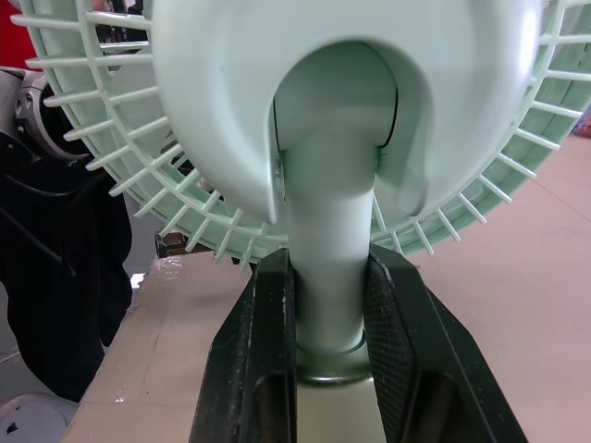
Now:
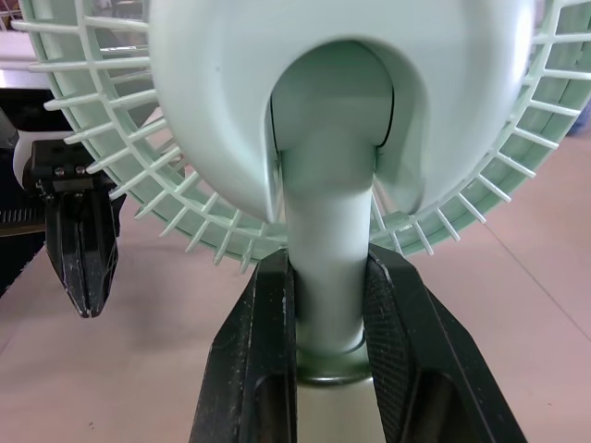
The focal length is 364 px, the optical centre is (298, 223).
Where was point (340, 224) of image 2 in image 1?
moved
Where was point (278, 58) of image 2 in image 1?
moved
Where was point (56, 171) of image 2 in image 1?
hidden
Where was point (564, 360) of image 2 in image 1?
out of view
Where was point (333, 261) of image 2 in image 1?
moved
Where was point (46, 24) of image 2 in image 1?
moved
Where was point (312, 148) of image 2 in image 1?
moved
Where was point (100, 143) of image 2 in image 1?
moved
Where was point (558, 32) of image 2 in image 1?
moved
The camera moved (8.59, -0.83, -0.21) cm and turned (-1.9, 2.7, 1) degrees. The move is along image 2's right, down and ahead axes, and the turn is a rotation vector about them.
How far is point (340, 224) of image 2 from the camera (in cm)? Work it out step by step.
In image 1: it moved, so can't triangulate
Depth by eye ≈ 7.3 cm
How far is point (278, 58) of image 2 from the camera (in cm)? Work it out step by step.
In image 1: it moved, so can't triangulate
Depth by eye ≈ 5.2 cm
